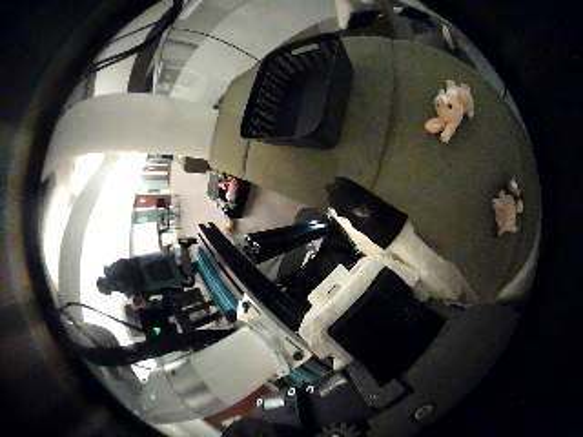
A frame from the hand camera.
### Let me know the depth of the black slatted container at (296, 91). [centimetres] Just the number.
41.5

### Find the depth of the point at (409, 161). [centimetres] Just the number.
24.9

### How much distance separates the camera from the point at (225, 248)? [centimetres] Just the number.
27.3

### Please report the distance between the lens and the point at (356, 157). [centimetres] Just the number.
33.2

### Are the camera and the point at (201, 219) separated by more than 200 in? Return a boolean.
false

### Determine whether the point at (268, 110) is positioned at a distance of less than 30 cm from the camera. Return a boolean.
false

